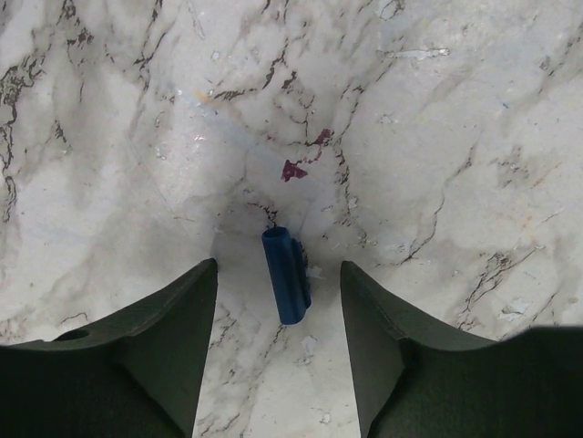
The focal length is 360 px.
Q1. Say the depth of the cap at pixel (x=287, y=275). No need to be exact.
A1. Roughly 14 cm from the viewpoint.

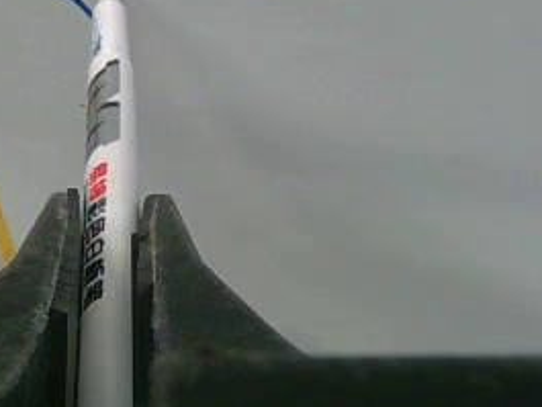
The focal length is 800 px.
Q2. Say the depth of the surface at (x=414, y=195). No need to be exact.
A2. Roughly 21 cm from the viewpoint.

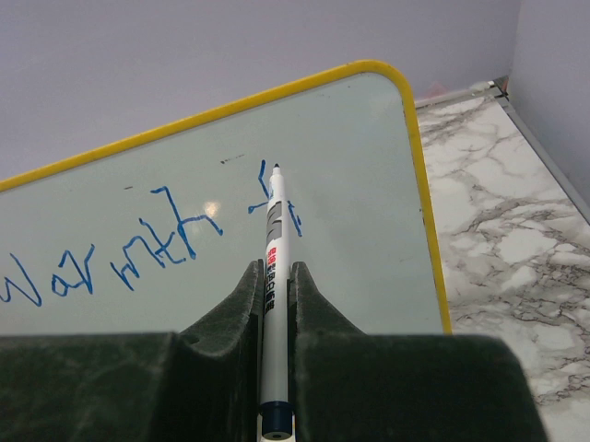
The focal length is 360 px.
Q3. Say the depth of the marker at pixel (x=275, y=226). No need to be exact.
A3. Roughly 15 cm from the viewpoint.

